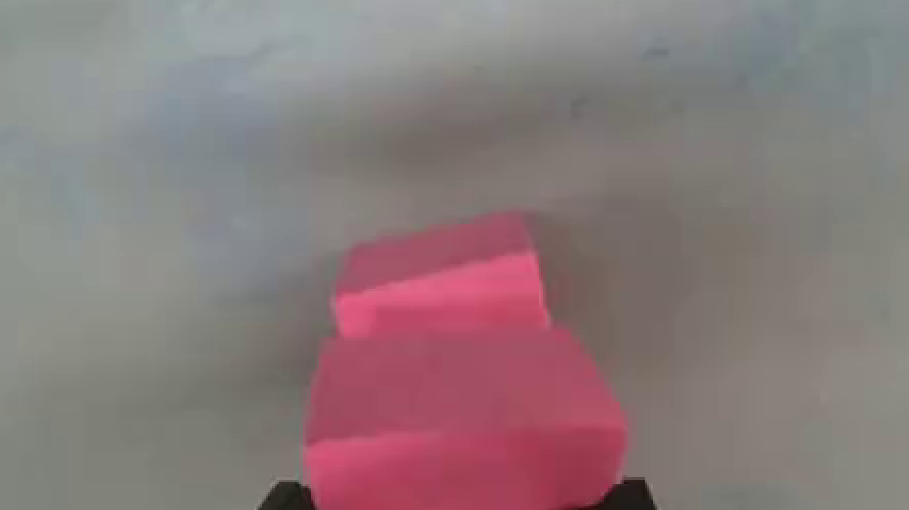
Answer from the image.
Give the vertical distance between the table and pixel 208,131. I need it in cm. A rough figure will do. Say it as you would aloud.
zero centimetres
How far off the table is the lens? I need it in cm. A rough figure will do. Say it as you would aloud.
twenty-eight centimetres
